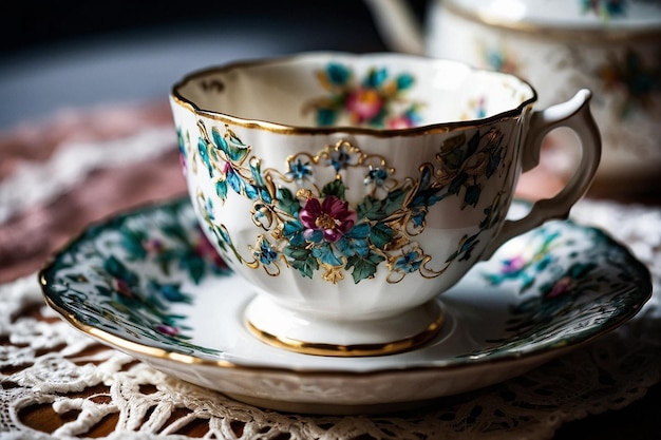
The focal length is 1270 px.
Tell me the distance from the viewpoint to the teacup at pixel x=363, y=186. 27.6 cm
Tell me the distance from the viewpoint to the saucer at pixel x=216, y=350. 29.9 cm
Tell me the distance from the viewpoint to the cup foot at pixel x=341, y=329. 30.1 cm
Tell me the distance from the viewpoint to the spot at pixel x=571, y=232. 35.2 cm
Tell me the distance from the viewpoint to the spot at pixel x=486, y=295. 33.7 cm
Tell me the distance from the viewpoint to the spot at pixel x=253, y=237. 28.9 cm
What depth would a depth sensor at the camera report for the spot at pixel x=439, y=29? 43.3 cm
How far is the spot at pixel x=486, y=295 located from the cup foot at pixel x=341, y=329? 5.3 cm
